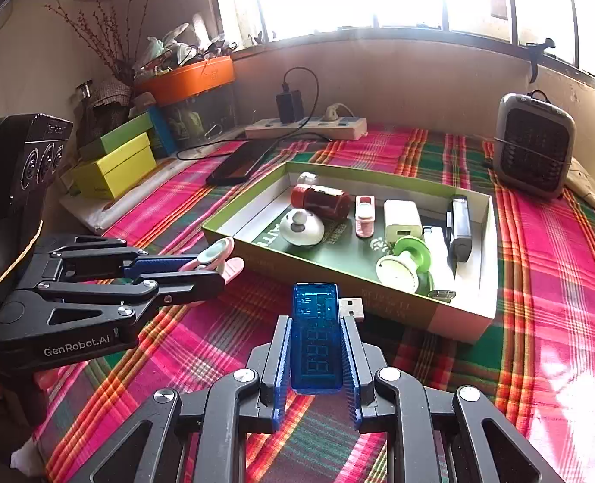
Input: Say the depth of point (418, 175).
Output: Estimated at 0.321 m.
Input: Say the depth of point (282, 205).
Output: Estimated at 0.304 m.
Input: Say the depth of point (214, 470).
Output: Estimated at 0.040 m.
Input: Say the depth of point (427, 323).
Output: Estimated at 0.151 m.
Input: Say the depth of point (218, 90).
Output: Estimated at 0.590 m.
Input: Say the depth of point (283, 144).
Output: Estimated at 0.478 m.
